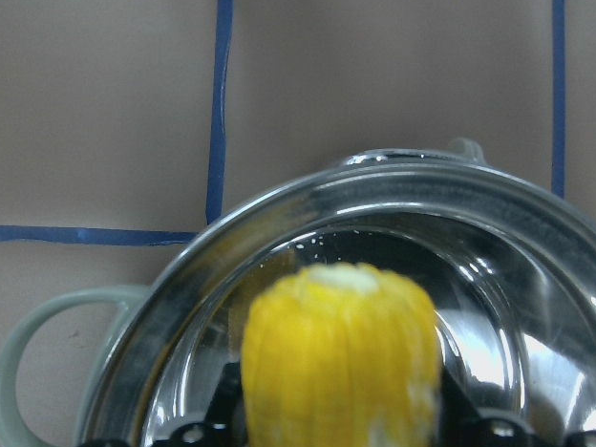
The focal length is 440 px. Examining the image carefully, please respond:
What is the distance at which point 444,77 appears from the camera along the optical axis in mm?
309

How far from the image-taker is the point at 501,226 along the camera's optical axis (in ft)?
0.59

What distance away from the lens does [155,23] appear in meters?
0.28

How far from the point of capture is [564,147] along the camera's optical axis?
319 mm

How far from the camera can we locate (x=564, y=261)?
185 mm

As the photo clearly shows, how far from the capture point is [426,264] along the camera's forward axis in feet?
0.76

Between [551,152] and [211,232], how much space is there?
0.28 metres

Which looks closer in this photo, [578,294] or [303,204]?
[303,204]

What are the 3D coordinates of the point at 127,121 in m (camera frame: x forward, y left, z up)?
(0.280, 0.108, 0.064)

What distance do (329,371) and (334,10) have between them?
252 mm

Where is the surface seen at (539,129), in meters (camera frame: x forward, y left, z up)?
(0.317, -0.173, 0.067)

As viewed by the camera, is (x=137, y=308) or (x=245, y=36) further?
(x=245, y=36)

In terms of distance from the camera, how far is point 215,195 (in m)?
0.29

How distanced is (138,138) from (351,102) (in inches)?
5.58

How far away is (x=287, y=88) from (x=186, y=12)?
0.08m

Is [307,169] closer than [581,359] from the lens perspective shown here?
No

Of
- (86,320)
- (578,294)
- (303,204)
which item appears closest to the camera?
(303,204)

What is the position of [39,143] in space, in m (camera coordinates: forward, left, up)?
(0.272, 0.159, 0.049)

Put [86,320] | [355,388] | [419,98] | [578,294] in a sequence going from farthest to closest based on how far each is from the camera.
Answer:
[419,98] → [86,320] → [578,294] → [355,388]

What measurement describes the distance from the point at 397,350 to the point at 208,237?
2.81 inches

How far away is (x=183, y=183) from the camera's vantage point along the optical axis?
28.4 centimetres

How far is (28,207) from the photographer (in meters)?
0.27

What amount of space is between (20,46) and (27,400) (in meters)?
0.22
